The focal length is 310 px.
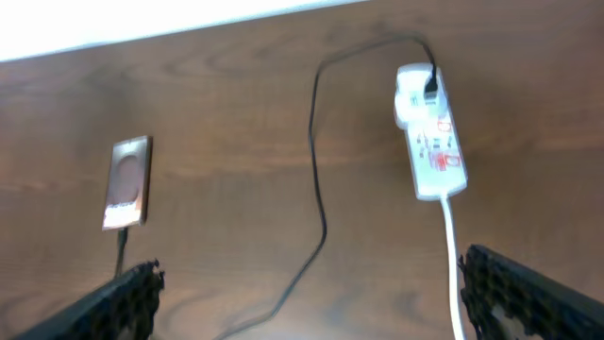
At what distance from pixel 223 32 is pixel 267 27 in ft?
0.32

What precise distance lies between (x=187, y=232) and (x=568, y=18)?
2.308 ft

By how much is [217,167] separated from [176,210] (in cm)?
9.4

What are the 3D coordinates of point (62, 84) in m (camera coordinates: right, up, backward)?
(-0.526, 0.187, -0.675)

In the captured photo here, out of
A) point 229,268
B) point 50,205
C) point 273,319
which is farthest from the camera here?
point 50,205

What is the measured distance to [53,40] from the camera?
69.3 cm

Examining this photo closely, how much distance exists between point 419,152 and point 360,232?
0.14 metres

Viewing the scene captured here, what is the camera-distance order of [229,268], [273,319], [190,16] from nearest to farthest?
1. [273,319]
2. [229,268]
3. [190,16]

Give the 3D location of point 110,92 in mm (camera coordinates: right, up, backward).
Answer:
(-393, 160, -635)

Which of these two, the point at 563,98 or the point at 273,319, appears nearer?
the point at 273,319

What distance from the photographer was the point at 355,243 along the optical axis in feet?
1.38

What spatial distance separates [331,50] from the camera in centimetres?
56.3

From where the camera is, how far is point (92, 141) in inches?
23.30

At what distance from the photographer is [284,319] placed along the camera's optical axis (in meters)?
0.40

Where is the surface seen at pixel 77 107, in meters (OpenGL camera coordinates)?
(-0.464, 0.129, -0.637)

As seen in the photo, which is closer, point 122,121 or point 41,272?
point 41,272

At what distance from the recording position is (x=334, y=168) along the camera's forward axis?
47.1 cm

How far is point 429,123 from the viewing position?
443 millimetres

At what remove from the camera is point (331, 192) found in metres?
0.46

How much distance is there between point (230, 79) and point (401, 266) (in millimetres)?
438

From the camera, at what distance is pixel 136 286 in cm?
8.5

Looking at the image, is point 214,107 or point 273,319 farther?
point 214,107
